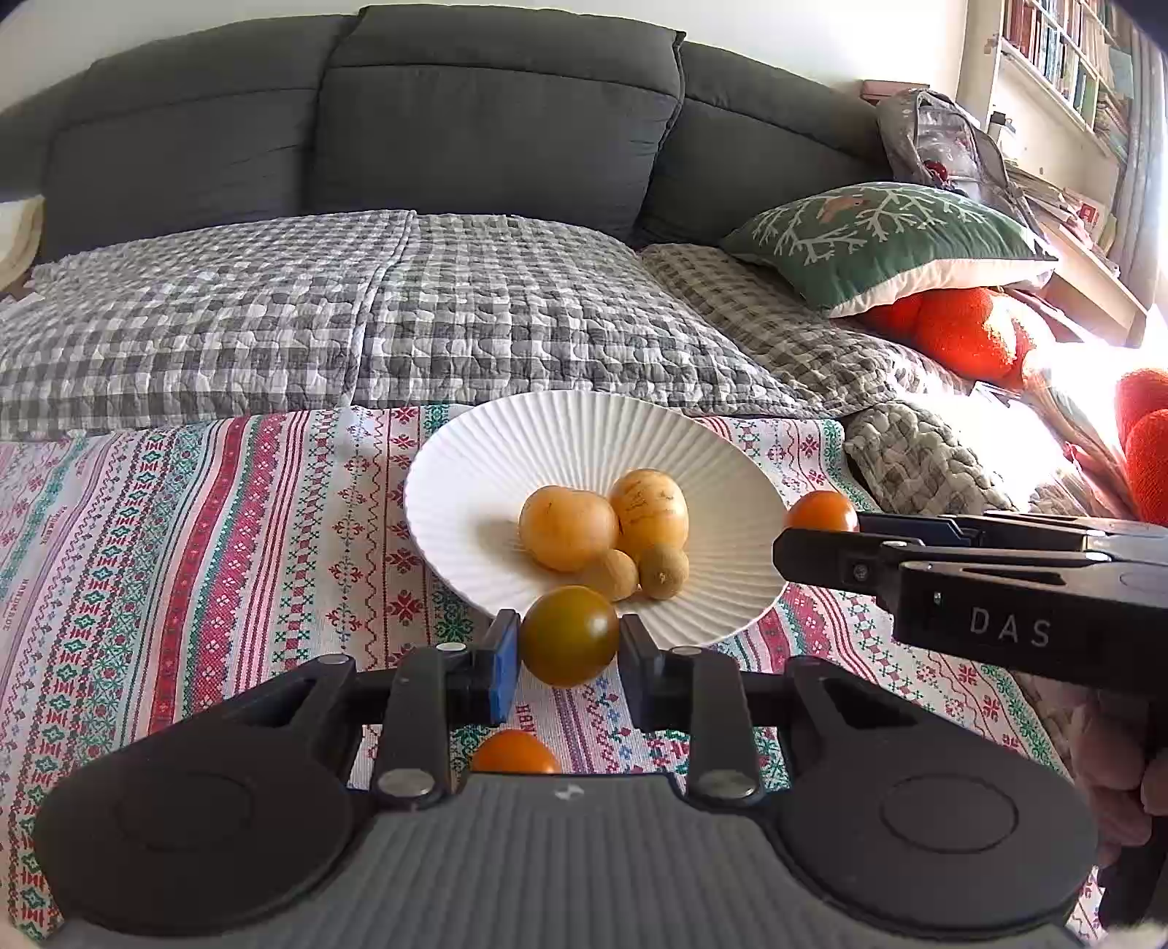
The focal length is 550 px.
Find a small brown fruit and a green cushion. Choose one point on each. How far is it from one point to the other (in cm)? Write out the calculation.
Small brown fruit: at (663, 565), depth ≈ 25.4 cm
Green cushion: at (853, 248), depth ≈ 48.6 cm
Gap across the image ≈ 40.3 cm
Depth gap = 48.6 - 25.4 = 23.2 cm
Distance = √(gap across the image² + depth gap²) = √(40.3² + 23.2²) = 46.5 cm
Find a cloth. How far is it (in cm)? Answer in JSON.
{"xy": [172, 568], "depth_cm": 24.0}
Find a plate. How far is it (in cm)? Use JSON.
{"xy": [472, 479], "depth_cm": 30.6}
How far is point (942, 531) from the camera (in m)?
0.156
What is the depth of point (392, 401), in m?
0.383
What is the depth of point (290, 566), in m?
0.262
